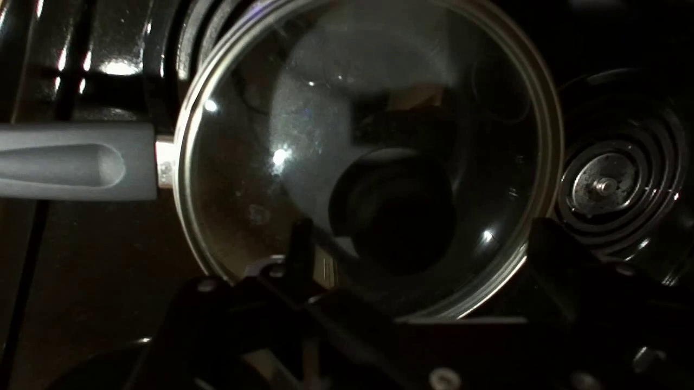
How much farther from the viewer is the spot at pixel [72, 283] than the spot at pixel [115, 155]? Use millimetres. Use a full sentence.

In this image, the spot at pixel [72, 283] is behind the spot at pixel [115, 155] by roughly 123 mm.

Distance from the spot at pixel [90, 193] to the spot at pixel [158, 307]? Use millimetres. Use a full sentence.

Measured point to point, the spot at pixel [158, 307] and the spot at pixel [90, 193] are 170 mm apart.

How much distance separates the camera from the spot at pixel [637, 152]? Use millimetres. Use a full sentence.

The range from the camera to the spot at pixel [637, 152] is 318 mm.

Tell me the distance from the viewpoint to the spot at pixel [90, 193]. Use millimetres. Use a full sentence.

The distance between the lens and the spot at pixel [90, 193] is 177 mm.

